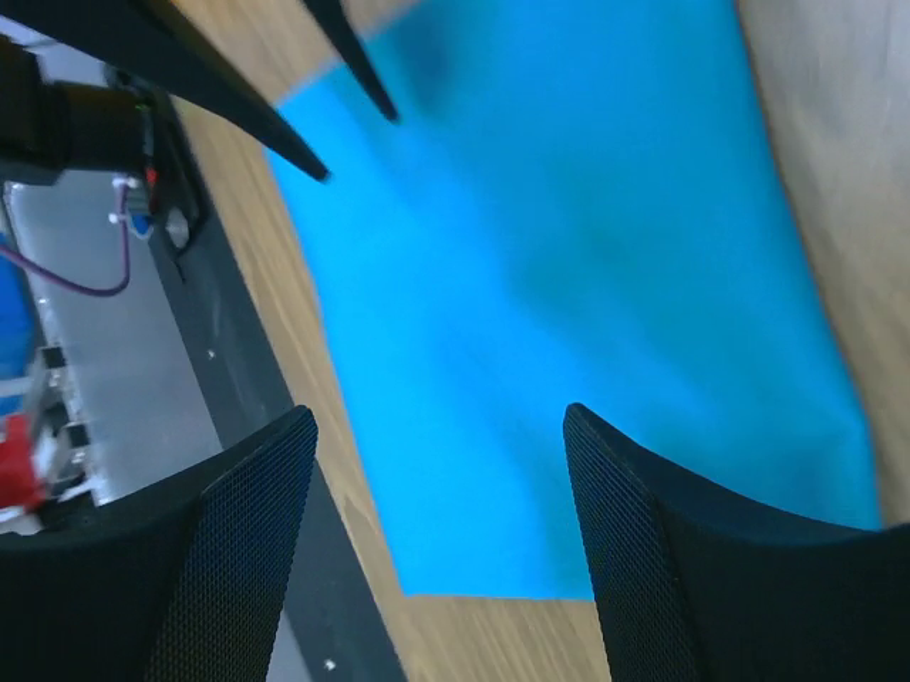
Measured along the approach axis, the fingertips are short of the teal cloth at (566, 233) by 76 mm.
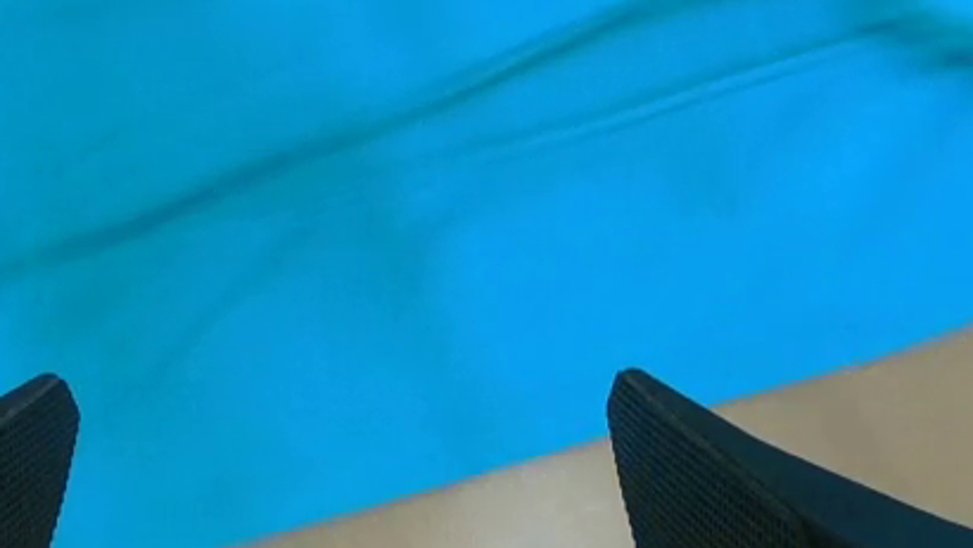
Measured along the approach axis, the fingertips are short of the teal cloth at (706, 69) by 193 mm.
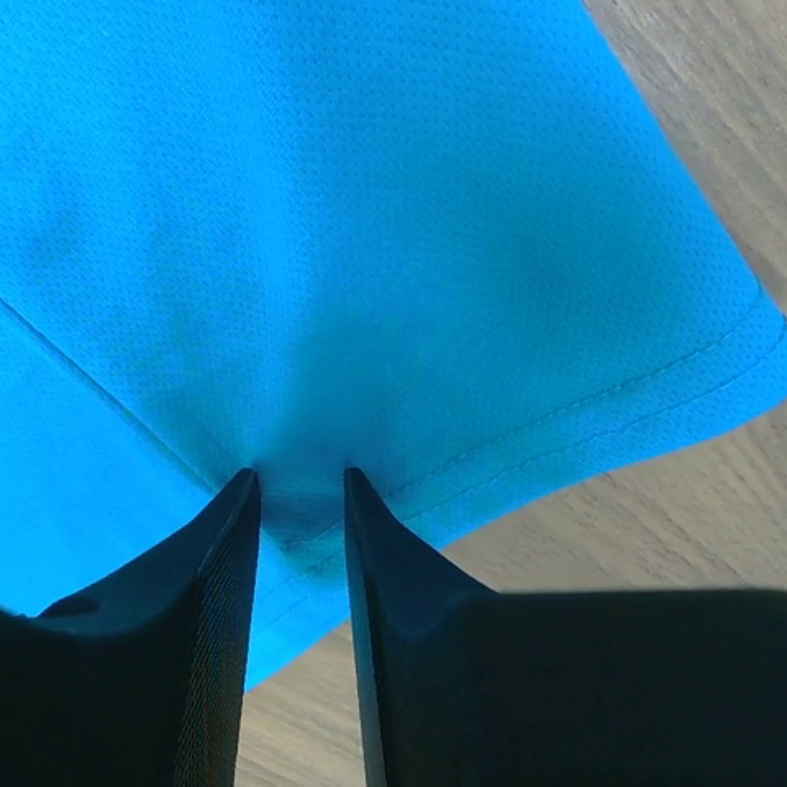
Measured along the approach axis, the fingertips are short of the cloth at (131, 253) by 22 mm.
